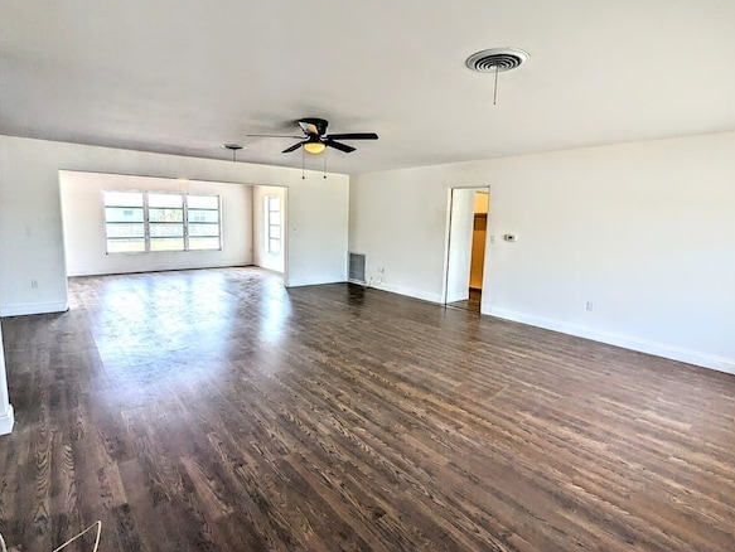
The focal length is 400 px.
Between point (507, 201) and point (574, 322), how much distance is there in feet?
6.32

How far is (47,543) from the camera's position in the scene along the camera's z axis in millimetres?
1782

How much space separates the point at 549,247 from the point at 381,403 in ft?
11.6

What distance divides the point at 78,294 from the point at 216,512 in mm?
6801

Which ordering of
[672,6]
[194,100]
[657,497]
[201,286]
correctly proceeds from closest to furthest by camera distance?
[672,6]
[657,497]
[194,100]
[201,286]

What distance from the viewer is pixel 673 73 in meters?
2.55

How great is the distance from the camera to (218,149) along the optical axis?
18.7 ft

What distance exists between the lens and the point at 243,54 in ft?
7.69

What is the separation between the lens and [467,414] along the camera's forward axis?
122 inches

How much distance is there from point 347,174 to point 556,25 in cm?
682

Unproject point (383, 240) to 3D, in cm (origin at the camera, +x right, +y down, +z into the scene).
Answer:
(33, -74, 812)

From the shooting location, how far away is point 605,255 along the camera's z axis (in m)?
4.89

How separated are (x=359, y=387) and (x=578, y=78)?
2.87 metres

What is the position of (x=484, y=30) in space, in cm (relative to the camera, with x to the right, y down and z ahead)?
(60, -125, 201)

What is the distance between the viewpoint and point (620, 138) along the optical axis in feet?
14.3

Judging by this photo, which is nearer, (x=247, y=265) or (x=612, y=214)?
(x=612, y=214)

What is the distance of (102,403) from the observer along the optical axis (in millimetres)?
3078

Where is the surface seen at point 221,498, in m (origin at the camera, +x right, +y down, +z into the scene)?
(-0.78, 1.19, 2.11)

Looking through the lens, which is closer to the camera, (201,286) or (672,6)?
(672,6)

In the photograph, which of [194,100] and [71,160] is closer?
[194,100]

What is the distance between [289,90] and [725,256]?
4.52 meters

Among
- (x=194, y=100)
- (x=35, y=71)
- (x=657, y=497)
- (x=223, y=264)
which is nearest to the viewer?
(x=657, y=497)

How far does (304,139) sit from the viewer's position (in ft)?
14.8
